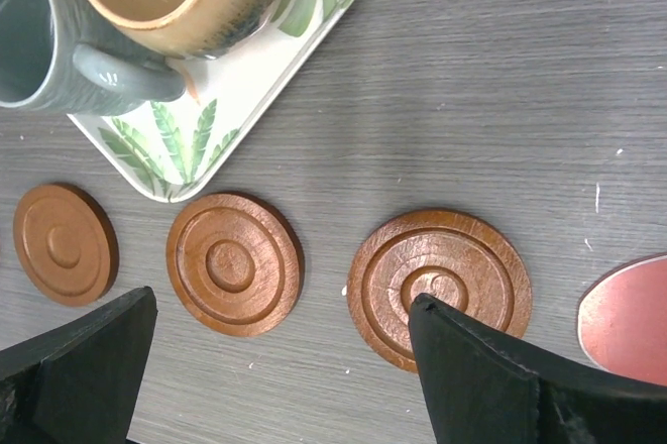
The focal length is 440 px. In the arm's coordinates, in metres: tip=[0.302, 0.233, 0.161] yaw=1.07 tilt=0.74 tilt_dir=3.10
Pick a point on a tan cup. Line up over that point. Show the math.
Tan cup: pixel (182, 27)
Where the gripper would land: (369, 227)
Error right in the picture ≈ -0.072 m
Error up in the picture ≈ 0.105 m
Picture right, in the arm's axes = (cos(yaw), sin(yaw)) = (cos(1.07), sin(1.07)) = (0.480, 0.877)
Picture up, in the arm's axes = (-sin(yaw), cos(yaw)) = (-0.877, 0.480)
Move = error right * picture right + error up * picture up = -0.072 * (0.480, 0.877) + 0.105 * (-0.877, 0.480) = (-0.127, -0.013) m
New position = tip + move = (0.302, 0.233) + (-0.127, -0.013) = (0.175, 0.220) m
Distance to move = sqrt((-0.127)^2 + (-0.013)^2) = 0.128 m
Lined up already (within 0.02 m)? 0.128 >= 0.02, so no
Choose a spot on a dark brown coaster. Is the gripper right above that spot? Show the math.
Dark brown coaster: pixel (434, 252)
Where the gripper would land: (369, 227)
Error right in the picture ≈ 0.042 m
Error up in the picture ≈ -0.011 m
Picture right, in the arm's axes = (cos(yaw), sin(yaw)) = (cos(1.07), sin(1.07)) = (0.480, 0.877)
Picture up, in the arm's axes = (-sin(yaw), cos(yaw)) = (-0.877, 0.480)
Move = error right * picture right + error up * picture up = 0.042 * (0.480, 0.877) + (-0.011) * (-0.877, 0.480) = (0.030, 0.032) m
New position = tip + move = (0.302, 0.233) + (0.030, 0.032) = (0.332, 0.265) m
Distance to move = sqrt(0.030^2 + 0.032^2) = 0.044 m
Lined up (within 0.02 m)? 0.044 >= 0.02, so no
